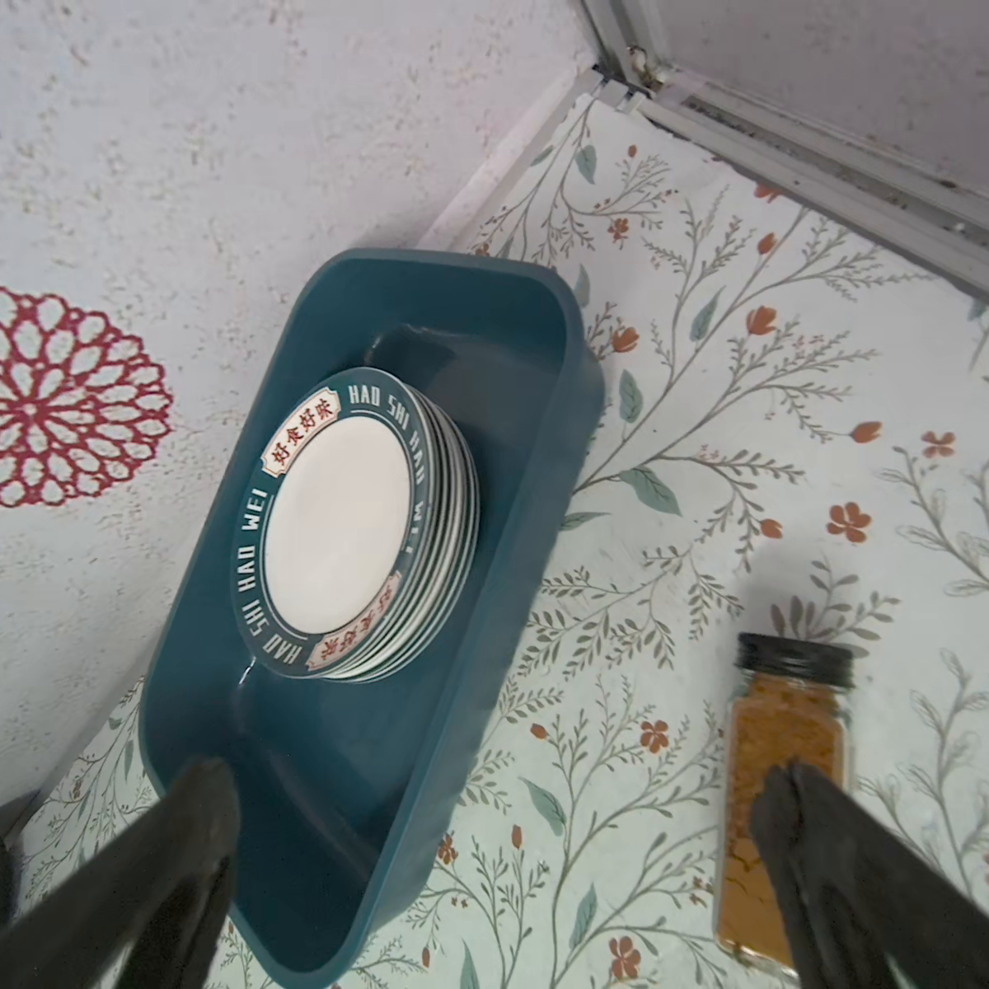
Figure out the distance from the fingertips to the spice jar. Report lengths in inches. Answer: 6.1
